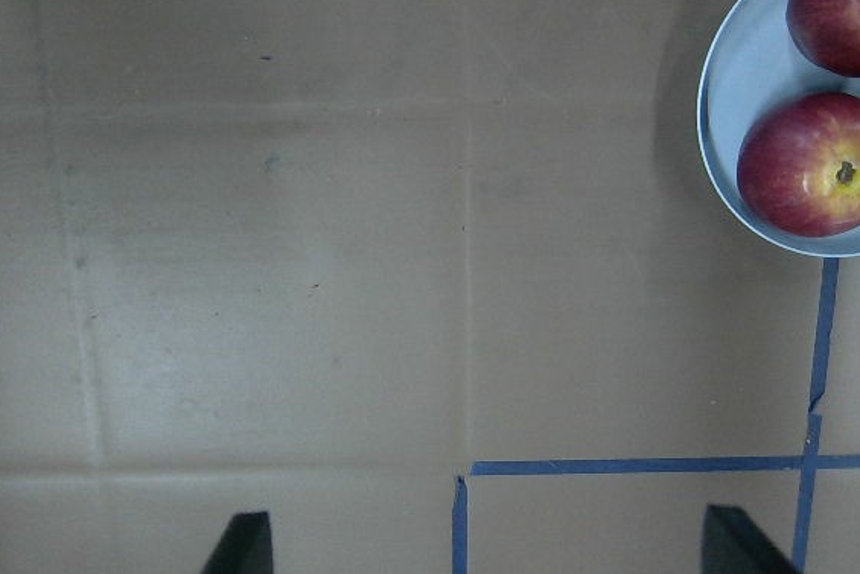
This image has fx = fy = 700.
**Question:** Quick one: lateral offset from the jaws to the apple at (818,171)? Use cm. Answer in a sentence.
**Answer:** The arm's lateral step to align the jaws with the apple at (818,171) is 18.8 centimetres to the right.

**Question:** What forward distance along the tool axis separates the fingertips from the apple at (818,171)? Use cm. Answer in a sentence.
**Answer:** The fingertips would come level with the apple at (818,171) after a forward move of 21.3 centimetres.

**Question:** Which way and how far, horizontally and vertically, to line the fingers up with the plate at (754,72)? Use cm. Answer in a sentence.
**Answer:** The end effector points straight at the plate after shifting 17.9 centimetres to the right and 15.2 centimetres up.

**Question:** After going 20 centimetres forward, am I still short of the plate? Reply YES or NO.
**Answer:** YES

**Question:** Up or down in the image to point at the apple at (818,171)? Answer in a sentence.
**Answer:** To aim directly at the apple at (818,171), the end effector must shift, in its own camera frame, up.

